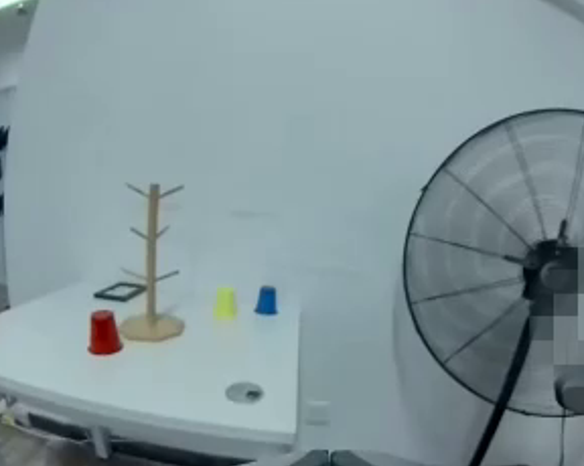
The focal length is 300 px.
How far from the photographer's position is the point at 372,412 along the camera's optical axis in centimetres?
99.1

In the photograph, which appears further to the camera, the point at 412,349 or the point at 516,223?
the point at 412,349

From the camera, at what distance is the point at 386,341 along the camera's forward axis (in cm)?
97.7

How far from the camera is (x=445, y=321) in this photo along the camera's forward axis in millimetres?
768

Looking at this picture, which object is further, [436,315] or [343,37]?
[343,37]

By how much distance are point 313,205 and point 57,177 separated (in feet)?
3.04

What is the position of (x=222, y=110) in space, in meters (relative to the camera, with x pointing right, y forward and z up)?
(-0.220, 0.973, 0.391)

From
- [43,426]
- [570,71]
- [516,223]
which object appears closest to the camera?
[516,223]

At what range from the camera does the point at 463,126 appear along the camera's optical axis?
0.93 m

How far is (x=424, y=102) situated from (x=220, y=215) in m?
0.75

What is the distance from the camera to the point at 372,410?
0.99 metres

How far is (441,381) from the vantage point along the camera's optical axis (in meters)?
0.97

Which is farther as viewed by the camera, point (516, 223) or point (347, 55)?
point (347, 55)

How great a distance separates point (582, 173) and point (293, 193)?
79.8 cm

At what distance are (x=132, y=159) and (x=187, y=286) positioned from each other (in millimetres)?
466

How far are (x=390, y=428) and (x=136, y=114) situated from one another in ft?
4.79

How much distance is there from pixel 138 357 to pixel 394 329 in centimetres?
79.0

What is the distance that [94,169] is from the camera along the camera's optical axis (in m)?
1.00

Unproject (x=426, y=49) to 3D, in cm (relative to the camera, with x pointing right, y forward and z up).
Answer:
(42.3, 92.6, 62.4)

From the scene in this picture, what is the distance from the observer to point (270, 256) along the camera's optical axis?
98.6 cm

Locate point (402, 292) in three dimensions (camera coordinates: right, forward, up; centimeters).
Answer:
(36.8, 96.7, -19.1)

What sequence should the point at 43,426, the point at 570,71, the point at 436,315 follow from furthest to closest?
the point at 43,426 > the point at 570,71 > the point at 436,315

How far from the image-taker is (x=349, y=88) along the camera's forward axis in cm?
94.8
